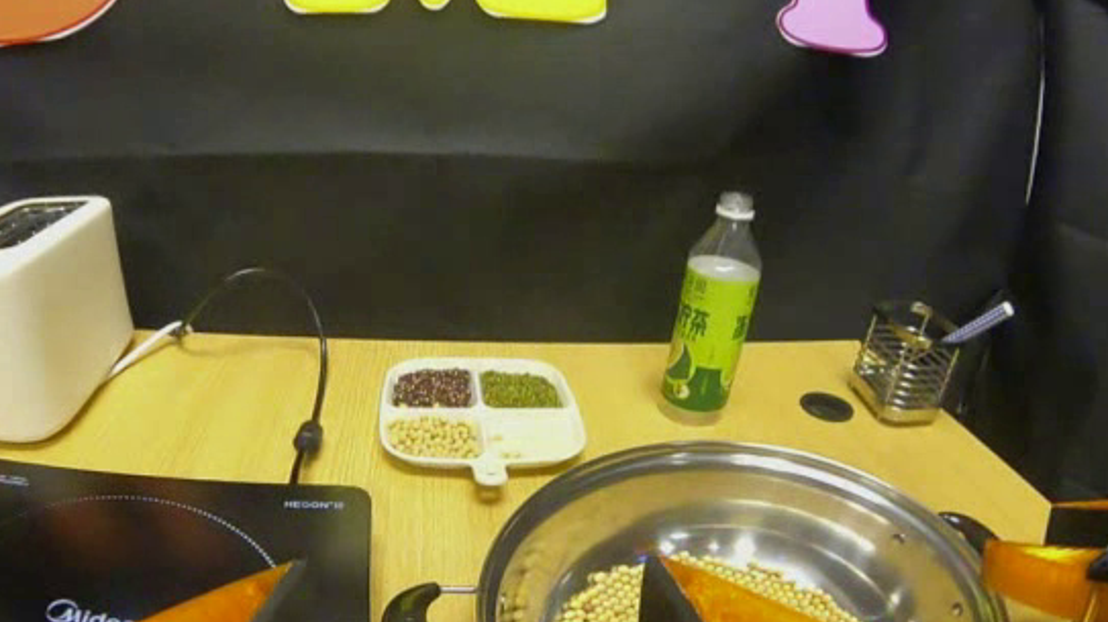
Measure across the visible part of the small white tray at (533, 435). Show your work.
Real size ≈ 15.4 cm
Edges: (380, 423), (582, 423)
Size in the image = 582 − 380 = 202 px
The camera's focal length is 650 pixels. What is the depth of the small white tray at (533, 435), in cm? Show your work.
Depth = focal length × real size ÷ size in the image = 650 × 15.4 ÷ 202 = 49.6 cm
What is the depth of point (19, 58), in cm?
54.0
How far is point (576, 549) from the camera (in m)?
0.301
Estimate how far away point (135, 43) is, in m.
0.570
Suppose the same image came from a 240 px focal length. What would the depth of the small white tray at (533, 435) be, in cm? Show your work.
Depth = focal length × real size ÷ size in the image = 240 × 15.4 ÷ 202 = 18.3 cm
